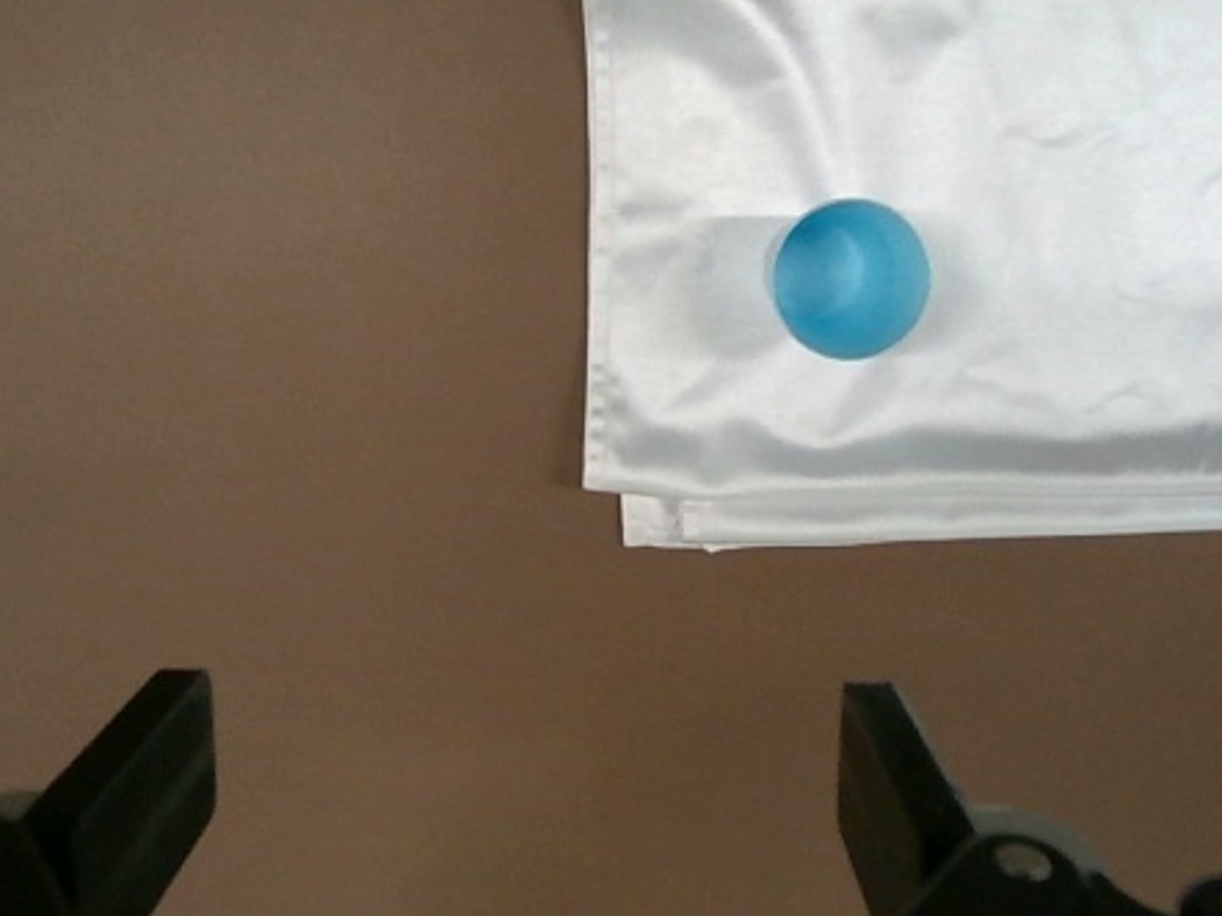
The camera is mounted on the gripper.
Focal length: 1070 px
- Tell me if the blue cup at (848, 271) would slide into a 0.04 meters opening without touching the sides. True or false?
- False.
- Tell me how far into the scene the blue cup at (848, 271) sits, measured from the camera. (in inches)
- 19.3 inches.
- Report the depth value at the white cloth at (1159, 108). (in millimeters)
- 572 millimeters.
